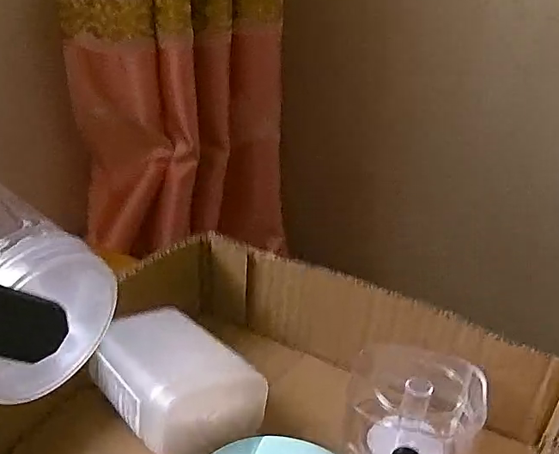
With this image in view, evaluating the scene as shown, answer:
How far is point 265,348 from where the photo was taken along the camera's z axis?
0.41m

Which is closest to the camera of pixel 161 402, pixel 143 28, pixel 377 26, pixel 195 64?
pixel 161 402

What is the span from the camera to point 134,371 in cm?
31.2

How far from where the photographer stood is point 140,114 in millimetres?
691

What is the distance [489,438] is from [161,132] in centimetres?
49.0

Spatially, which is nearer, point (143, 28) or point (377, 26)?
point (143, 28)

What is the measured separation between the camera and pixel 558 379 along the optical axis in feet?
1.06

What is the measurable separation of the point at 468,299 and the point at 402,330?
0.60 m

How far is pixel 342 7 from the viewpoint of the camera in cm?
88.0

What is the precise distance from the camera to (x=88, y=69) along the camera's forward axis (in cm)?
68.6

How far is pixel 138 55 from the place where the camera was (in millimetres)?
646

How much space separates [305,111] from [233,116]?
24.8 centimetres

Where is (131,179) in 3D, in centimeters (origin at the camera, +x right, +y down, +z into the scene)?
(-17.2, -5.9, 74.3)

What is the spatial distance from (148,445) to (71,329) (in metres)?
0.16

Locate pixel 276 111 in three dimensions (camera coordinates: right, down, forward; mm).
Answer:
(-4, -141, 772)

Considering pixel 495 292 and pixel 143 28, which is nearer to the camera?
pixel 143 28

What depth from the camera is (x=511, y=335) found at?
902mm
